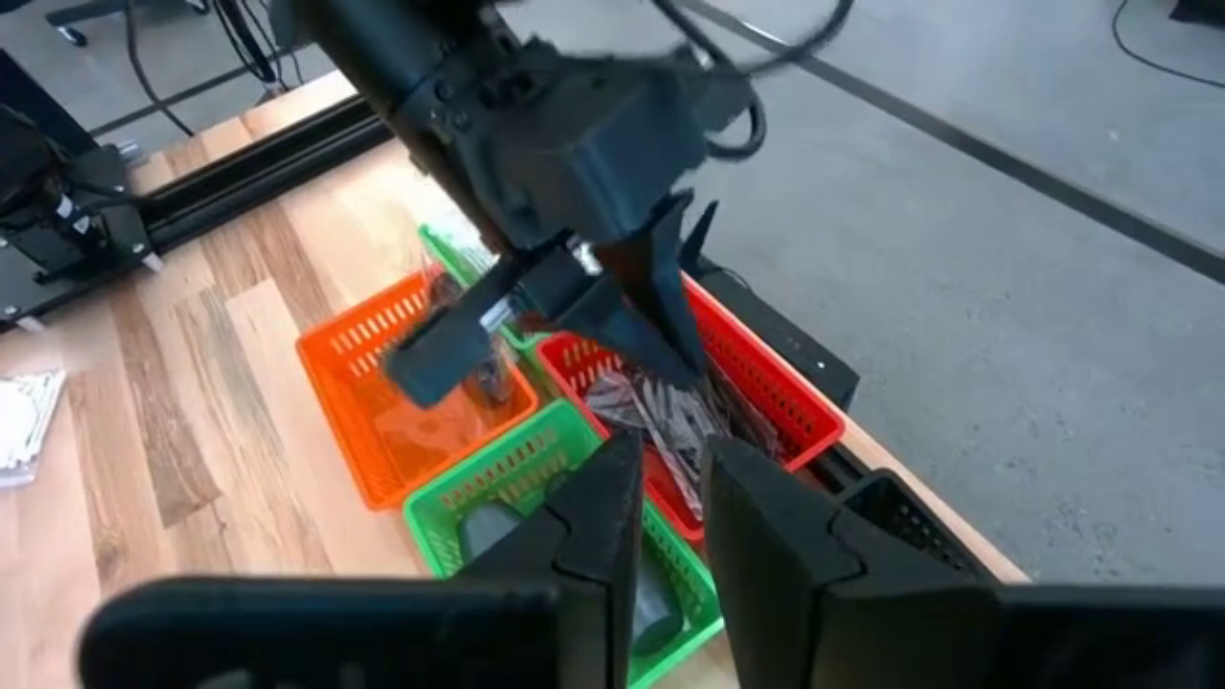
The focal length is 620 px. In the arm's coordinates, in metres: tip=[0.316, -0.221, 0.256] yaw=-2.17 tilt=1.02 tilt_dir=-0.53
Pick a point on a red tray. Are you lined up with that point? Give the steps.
Red tray: at (577, 360)
Going straight down, the gripper lands: below the picture
Error right in the picture ≈ -0.059 m
Error up in the picture ≈ 0.182 m
Picture right, in the arm's axes = (cos(yaw), sin(yaw)) = (cos(-2.17), sin(-2.17)) = (-0.564, -0.826)
Picture up, in the arm's axes = (-sin(yaw), cos(yaw)) = (0.826, -0.564)
Move = error right × picture right + error up × picture up = -0.059 × (-0.564, -0.826) + 0.182 × (0.826, -0.564) = (0.184, -0.054) m
Goal = tip + move = (0.316, -0.221) + (0.184, -0.054) = (0.500, -0.275) m
Length of the move = √(0.184² + (-0.054)²) = 0.192 m
Lined up (within 0.02 m)? 0.192 ≥ 0.02, so no
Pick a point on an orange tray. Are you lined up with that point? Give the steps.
Orange tray: at (406, 441)
Going straight down, the gripper lands: below the picture
Error right in the picture ≈ -0.183 m
Error up in the picture ≈ 0.155 m
Picture right, in the arm's axes = (cos(yaw), sin(yaw)) = (cos(-2.17), sin(-2.17)) = (-0.564, -0.826)
Picture up, in the arm's axes = (-sin(yaw), cos(yaw)) = (0.826, -0.564)
Move = error right × picture right + error up × picture up = -0.183 × (-0.564, -0.826) + 0.155 × (0.826, -0.564) = (0.231, 0.064) m
Goal = tip + move = (0.316, -0.221) + (0.231, 0.064) = (0.547, -0.157) m
Length of the move = √(0.231² + 0.064²) = 0.240 m
Lined up (within 0.02 m)? 0.240 ≥ 0.02, so no
